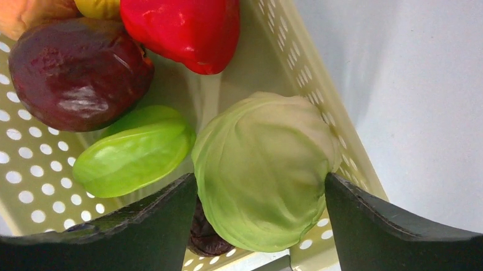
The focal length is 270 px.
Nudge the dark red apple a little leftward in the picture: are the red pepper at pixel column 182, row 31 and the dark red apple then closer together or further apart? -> further apart
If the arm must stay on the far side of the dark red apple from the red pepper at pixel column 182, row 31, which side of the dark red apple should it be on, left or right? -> left
